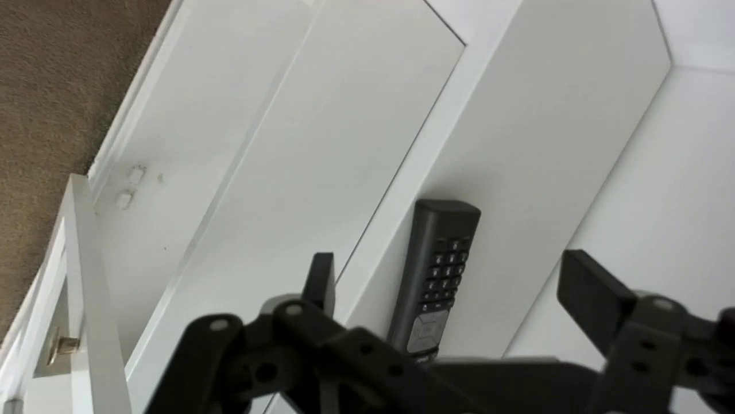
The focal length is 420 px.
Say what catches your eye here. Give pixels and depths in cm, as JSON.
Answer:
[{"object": "brass knob", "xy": [68, 345], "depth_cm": 43.0}, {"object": "dark grey remote", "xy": [438, 276], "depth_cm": 30.6}]

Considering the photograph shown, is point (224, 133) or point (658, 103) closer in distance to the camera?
point (658, 103)

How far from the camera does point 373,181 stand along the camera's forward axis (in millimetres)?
636

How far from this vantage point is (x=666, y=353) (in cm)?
8.8

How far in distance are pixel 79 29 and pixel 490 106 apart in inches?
33.99

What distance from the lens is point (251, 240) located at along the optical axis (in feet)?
1.810

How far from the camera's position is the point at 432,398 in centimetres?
7.4

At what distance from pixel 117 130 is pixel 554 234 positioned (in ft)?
2.659

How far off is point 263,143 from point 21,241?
28.43 inches

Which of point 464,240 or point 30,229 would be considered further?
point 30,229

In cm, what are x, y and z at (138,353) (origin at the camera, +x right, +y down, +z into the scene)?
(-29.8, 18.5, 54.3)

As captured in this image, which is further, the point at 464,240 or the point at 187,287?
the point at 187,287

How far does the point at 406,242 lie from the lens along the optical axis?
29.8 cm

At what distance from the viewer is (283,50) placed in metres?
0.924

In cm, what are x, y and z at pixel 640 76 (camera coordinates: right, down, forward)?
(26.1, -12.9, 40.7)

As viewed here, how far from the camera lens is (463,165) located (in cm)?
32.0

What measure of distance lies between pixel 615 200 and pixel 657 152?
0.060 meters

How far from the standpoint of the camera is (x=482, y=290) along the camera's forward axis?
1.332 ft
